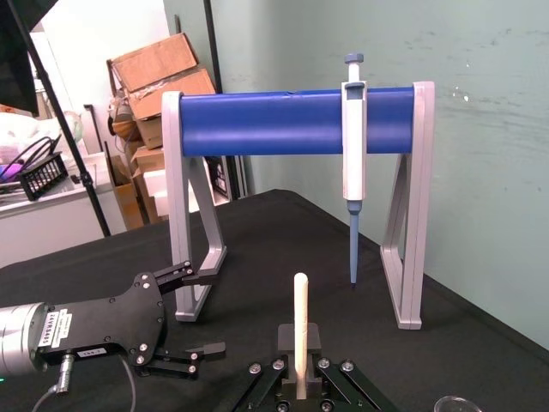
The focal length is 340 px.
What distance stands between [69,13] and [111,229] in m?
1.603

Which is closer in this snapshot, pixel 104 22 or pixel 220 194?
pixel 220 194

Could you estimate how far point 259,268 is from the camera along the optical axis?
53.8 cm

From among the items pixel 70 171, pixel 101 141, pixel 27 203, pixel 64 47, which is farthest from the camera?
pixel 101 141

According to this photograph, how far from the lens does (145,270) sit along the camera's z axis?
0.550 metres

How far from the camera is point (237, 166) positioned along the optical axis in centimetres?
173.0

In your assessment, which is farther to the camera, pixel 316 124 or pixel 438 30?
pixel 438 30

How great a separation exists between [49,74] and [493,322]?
2.490m

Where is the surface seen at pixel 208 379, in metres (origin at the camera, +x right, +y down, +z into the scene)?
(-0.076, 0.183, 0.365)

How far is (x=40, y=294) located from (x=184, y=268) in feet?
1.090

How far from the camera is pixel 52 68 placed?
201.5cm

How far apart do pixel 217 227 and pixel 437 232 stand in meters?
0.545

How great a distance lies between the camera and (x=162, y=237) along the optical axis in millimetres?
639

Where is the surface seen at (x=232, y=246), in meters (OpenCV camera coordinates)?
(-0.081, 0.062, 0.598)

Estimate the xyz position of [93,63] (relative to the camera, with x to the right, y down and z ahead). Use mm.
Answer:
(-1160, -931, 2111)

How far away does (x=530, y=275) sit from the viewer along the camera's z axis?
63.5cm

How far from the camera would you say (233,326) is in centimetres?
43.2

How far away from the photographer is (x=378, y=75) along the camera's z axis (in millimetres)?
815

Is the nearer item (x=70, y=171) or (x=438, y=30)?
(x=438, y=30)

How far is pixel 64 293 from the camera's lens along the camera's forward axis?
0.514m

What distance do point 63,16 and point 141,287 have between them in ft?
7.659

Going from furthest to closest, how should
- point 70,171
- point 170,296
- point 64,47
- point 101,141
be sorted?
point 101,141
point 64,47
point 70,171
point 170,296

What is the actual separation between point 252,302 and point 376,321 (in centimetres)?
16.5
